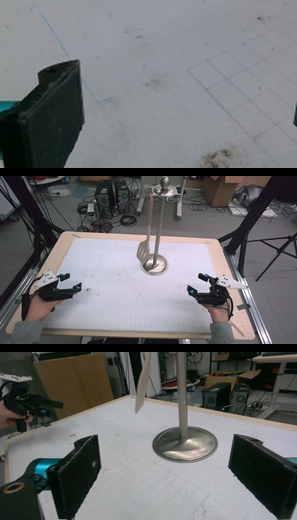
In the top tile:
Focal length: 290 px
What's the depth to the small brown stain at (221, 161)?
(A) 11 in
(B) 7 in
(C) 4 in
(D) 2 in
(B)
For this image, is the camera closer to point (247, 141) or not, when compared with point (20, 61)?
(A) Yes
(B) No
(A)
From the viewpoint of this shot, is point (50, 11) under 20 in away?
(A) Yes
(B) No
(A)
What is the distance between the camera and point (11, 58)?
(A) 39 in
(B) 19 in
(C) 9 in
(C)
ok so point (208, 129) and point (147, 62), which one is further away from the camera in this shot
(A) point (208, 129)
(B) point (147, 62)
(B)
Report the depth value at point (273, 30).
(A) 20 in
(B) 28 in
(C) 14 in
(D) 10 in
(D)
